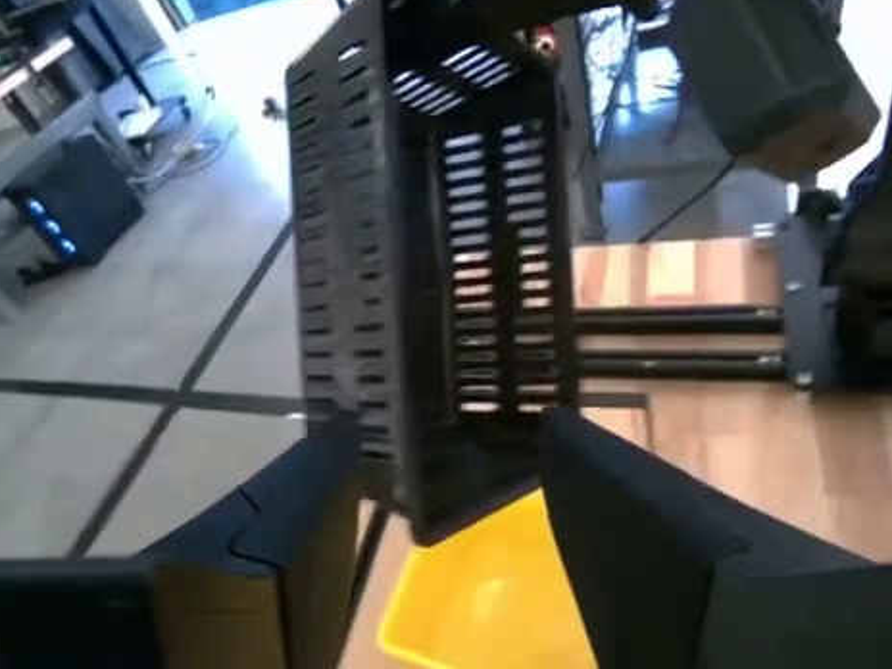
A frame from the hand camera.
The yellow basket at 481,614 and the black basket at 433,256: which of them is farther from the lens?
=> From the camera's viewpoint, the farther of the yellow basket at 481,614 and the black basket at 433,256 is the yellow basket.
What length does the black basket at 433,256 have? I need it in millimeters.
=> In real life, the black basket at 433,256 is about 151 millimeters long.
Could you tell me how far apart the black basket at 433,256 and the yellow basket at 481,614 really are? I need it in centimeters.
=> A string stretched from the black basket at 433,256 to the yellow basket at 481,614 would measure 29.1 centimeters.
